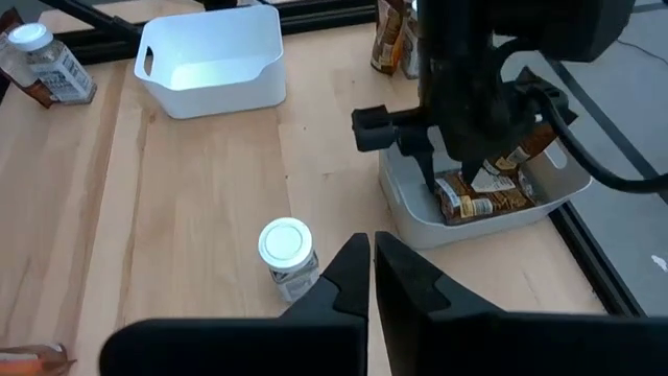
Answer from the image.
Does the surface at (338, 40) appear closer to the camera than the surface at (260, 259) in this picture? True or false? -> False
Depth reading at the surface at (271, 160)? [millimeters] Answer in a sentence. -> The surface at (271, 160) sits 452 mm from the camera.
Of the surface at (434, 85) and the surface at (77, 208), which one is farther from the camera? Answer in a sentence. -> Ranking the surface at (77, 208) and the surface at (434, 85) by depth, the farther comes out as the surface at (77, 208).
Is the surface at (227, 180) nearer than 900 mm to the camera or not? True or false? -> True
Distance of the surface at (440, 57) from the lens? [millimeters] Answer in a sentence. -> From the lens, the surface at (440, 57) is about 253 mm away.
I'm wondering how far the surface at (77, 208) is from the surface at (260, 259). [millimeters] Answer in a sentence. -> Between the surface at (260, 259) and the surface at (77, 208), the distance is 247 mm.
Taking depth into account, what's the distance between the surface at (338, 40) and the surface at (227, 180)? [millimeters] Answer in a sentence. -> The vector from the surface at (338, 40) to the surface at (227, 180) has a length of 324 mm.
